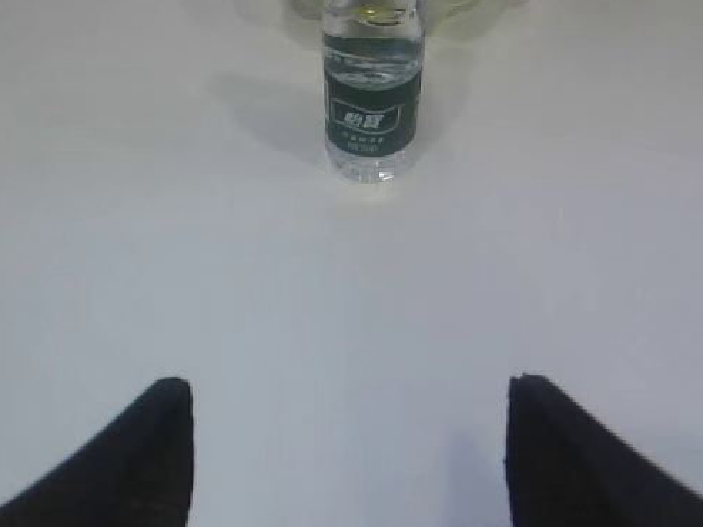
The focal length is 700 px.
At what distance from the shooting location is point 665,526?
76 millimetres

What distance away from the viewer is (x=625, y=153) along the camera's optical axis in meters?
0.48

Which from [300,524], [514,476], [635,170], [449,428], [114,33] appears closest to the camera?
[514,476]

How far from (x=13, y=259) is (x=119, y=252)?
6.2cm

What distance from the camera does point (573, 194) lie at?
45.9 centimetres

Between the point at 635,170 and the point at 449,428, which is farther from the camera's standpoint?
the point at 635,170

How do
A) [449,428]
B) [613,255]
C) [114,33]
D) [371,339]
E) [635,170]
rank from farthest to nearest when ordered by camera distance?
[114,33], [635,170], [613,255], [371,339], [449,428]

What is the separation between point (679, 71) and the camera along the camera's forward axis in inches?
21.13

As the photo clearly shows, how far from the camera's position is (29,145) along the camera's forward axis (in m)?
0.48

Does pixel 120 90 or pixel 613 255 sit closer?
pixel 613 255

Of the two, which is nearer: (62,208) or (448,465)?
(448,465)

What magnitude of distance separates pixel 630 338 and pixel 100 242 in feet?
1.03

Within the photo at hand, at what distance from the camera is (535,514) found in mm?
106

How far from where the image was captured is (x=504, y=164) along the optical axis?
474 mm

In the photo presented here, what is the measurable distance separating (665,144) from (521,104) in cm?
10.1

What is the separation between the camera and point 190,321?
15.55 inches

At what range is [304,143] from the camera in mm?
484

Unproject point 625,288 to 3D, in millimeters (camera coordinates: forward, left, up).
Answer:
(414, -159, -14)

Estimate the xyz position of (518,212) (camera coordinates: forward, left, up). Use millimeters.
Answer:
(448, -106, 32)

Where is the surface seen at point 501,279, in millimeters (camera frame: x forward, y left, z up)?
(416, -88, -10)

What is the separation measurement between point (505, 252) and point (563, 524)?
0.34m

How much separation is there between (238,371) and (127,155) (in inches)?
7.38

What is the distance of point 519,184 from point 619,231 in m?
0.07
